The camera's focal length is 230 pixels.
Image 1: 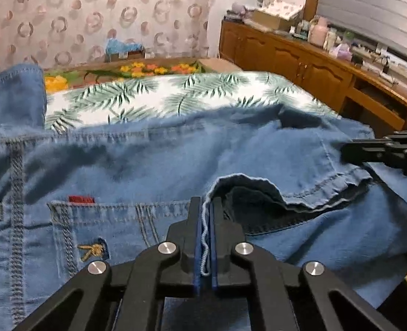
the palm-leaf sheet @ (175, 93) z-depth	0.367 metres
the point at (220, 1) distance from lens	1.777 metres
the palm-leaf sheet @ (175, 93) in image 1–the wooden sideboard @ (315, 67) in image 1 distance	1.298 metres
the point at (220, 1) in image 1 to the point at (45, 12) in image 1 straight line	1.612 metres
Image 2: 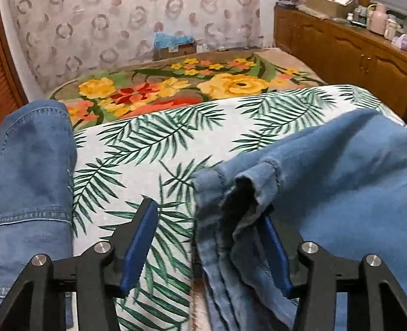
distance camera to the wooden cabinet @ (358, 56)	1.058 metres
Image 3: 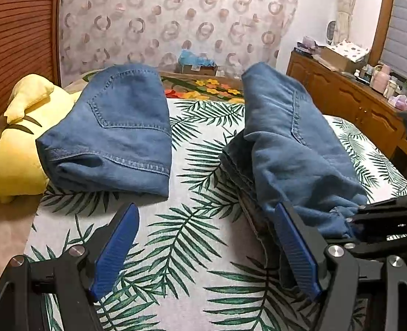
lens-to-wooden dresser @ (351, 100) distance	1.372 metres
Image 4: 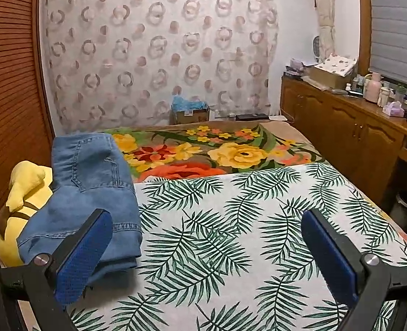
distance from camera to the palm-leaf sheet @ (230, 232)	0.381 metres
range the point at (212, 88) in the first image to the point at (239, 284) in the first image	0.373 metres
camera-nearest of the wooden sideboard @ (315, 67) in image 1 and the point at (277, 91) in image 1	the point at (277, 91) in image 1
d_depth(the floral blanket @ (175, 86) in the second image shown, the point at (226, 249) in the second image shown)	0.797 metres
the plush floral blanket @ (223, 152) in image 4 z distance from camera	1.146 metres
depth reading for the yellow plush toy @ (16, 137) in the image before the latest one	0.345 metres
